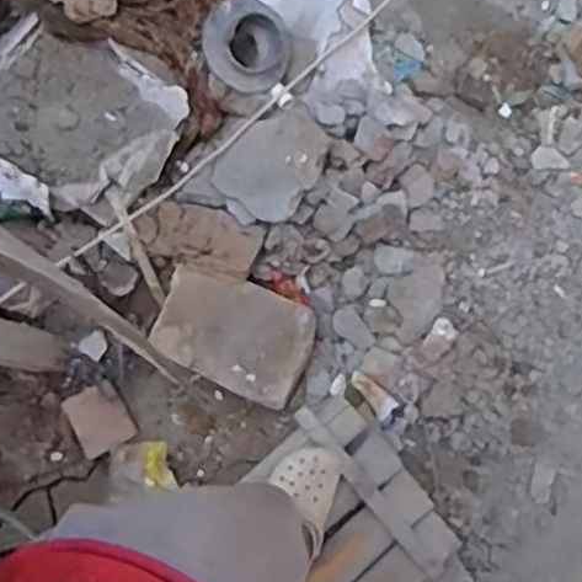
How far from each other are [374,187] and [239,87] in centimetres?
34.9

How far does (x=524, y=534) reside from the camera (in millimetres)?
1601

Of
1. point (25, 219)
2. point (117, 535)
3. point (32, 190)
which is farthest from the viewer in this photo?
point (25, 219)

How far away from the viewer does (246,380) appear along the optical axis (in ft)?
5.426

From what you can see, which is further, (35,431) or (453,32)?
(453,32)

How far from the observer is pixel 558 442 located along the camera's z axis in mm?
1642

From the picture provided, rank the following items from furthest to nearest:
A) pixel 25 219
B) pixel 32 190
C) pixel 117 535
pixel 25 219, pixel 32 190, pixel 117 535

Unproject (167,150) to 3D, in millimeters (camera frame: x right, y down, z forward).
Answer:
(-249, -284, 1639)

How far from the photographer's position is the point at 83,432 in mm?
1701

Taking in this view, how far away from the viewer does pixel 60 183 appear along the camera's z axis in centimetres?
161.9

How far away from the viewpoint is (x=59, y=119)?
1613mm

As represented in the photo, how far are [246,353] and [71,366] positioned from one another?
0.390m

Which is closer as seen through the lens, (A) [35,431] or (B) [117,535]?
(B) [117,535]

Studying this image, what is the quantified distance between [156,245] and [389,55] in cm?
69.6

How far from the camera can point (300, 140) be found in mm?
1646

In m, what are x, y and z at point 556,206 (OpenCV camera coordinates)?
(0.588, -0.188, 1.780)

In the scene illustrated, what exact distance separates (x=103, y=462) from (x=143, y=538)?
3.521ft

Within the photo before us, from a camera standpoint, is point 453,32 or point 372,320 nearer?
point 372,320

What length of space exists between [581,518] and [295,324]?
2.242ft

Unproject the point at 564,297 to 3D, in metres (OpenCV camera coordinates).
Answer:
(0.584, 0.013, 1.726)

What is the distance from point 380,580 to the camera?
4.698 ft

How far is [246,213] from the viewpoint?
1663 millimetres

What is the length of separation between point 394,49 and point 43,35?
775 millimetres
